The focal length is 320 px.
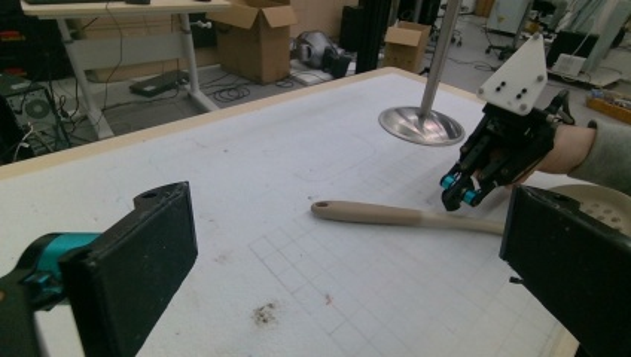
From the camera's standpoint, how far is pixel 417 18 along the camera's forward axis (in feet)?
10.814

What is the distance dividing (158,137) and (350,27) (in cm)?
281.5

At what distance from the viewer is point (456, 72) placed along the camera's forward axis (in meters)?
2.849

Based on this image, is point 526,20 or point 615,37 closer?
point 615,37

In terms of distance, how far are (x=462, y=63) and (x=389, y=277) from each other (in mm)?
3345

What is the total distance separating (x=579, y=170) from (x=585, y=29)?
126.17 inches

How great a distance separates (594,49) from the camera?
102.73 inches

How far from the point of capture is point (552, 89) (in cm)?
264.5

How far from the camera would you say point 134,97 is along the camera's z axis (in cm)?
200.4

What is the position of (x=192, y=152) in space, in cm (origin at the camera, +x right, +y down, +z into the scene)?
(-16.9, -3.4, 44.8)

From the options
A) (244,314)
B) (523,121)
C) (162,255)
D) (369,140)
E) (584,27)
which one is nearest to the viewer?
(162,255)

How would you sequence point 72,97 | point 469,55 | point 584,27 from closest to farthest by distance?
point 72,97
point 584,27
point 469,55

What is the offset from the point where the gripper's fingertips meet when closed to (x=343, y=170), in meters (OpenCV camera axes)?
(0.028, -0.016, 0.324)

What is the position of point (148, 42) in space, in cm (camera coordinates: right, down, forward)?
(-87.9, -71.4, 169.4)

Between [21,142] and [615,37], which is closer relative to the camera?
[21,142]

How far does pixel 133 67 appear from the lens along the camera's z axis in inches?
84.30

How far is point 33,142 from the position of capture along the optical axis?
1.337 metres

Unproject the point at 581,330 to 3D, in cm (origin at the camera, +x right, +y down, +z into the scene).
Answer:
(5.7, 3.3, 6.8)

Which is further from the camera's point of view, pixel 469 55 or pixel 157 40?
pixel 469 55

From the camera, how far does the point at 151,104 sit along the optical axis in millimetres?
1929

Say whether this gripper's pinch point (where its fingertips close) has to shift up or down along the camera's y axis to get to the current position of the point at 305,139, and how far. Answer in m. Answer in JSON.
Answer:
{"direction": "up", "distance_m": 0.066}

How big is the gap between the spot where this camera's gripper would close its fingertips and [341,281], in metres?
0.199

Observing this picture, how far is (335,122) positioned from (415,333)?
371mm

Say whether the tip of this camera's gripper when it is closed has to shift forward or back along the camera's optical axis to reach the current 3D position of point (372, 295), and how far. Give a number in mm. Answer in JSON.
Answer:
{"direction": "forward", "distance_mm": 169}

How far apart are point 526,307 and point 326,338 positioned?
18.3 centimetres

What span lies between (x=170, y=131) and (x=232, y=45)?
197.3 centimetres

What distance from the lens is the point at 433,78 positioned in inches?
19.88
